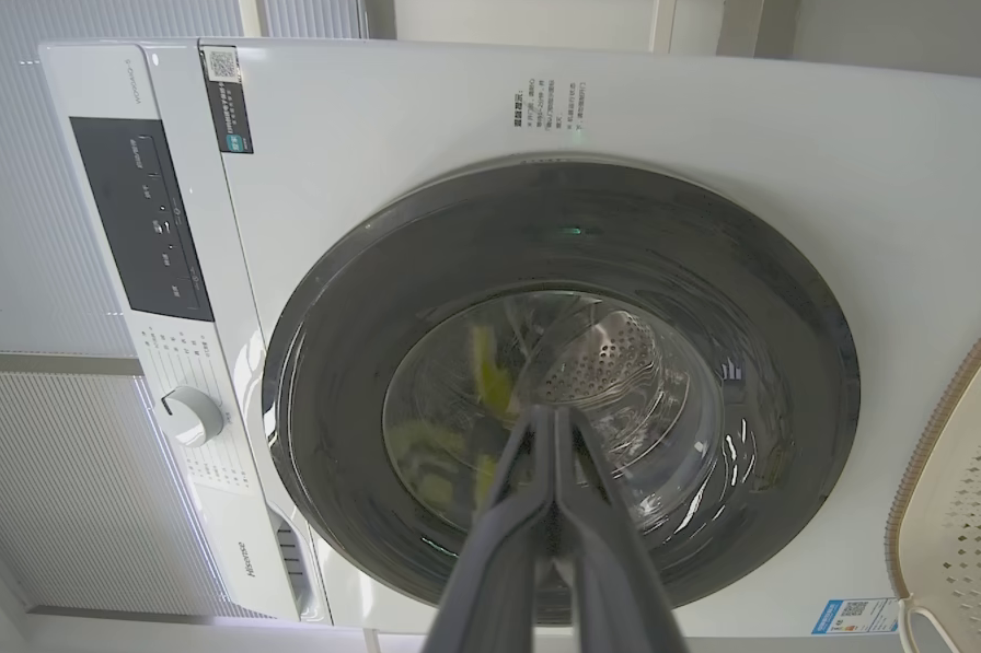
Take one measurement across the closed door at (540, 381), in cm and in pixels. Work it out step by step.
Physical span ≈ 44.8 cm
Endpoints: (260, 381), (858, 381)
Span in pixels = 858 − 260 = 598 px
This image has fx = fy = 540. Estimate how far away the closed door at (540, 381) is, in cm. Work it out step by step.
Depth = focal length × physical span / span in pixels = 540 × 44.8 / 598 = 40.5 cm
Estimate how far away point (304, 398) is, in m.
0.41
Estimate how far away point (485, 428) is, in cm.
51.5
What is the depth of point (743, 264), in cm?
35.3
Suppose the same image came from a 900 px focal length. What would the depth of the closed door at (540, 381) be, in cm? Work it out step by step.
Depth = focal length × physical span / span in pixels = 900 × 44.8 / 598 = 67.4 cm
